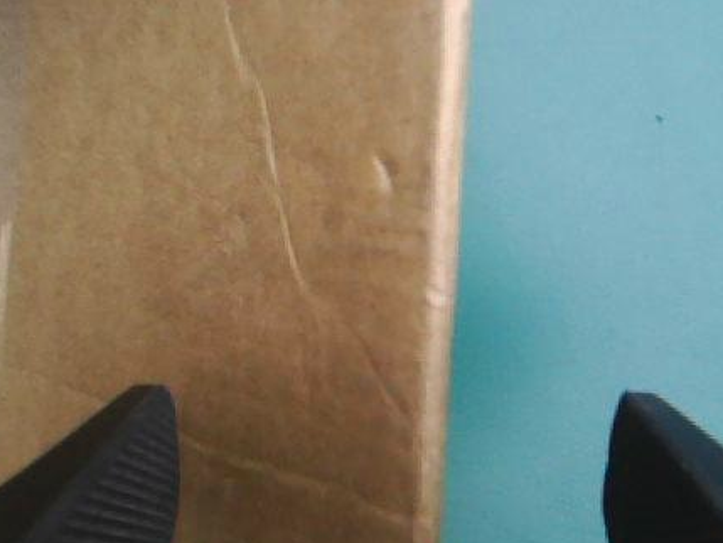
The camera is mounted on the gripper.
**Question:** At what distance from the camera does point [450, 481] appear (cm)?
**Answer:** It's 21.4cm away.

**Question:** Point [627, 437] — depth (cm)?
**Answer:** The depth is 11.3cm.

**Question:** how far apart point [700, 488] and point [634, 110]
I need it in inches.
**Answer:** About 5.3in apart.

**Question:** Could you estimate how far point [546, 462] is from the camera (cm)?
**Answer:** Maybe 21.3cm.

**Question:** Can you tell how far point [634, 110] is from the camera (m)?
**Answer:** It's 0.206m away.

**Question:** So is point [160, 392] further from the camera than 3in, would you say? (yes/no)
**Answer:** Yes.

